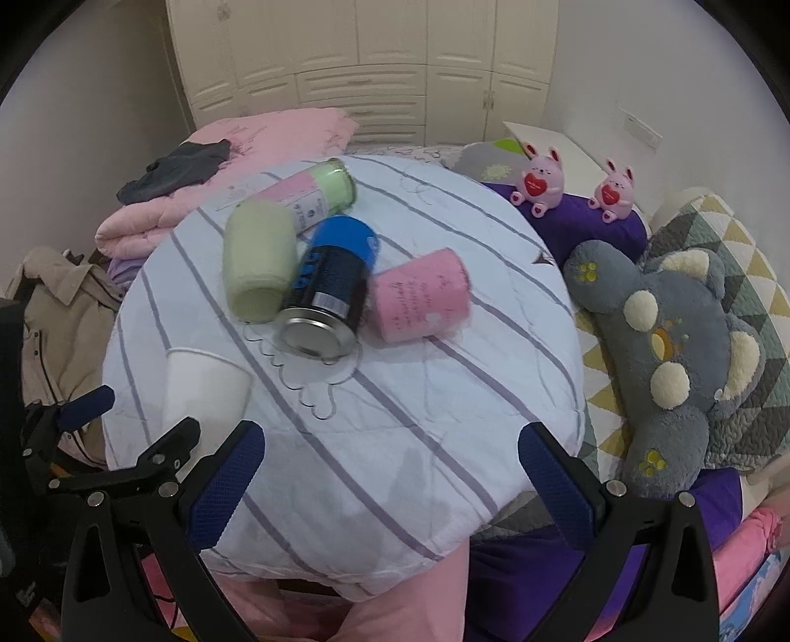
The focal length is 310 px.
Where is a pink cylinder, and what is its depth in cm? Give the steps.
Location: (423, 297)
Edges: (375, 314), (469, 281)
Size in the image = sqrt((469 - 375)**2 + (314 - 281)**2) = 100 px
True size ~ 7.0 cm
Distance from the camera = focal length * true size / size in the image = 310 * 7.0 / 100 = 21.7 cm
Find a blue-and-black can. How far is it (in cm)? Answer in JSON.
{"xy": [319, 317], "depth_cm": 20.3}
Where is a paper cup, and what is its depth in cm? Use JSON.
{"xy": [207, 388], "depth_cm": 17.6}
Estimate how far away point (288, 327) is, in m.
0.211
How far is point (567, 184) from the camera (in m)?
0.879
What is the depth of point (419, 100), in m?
1.459
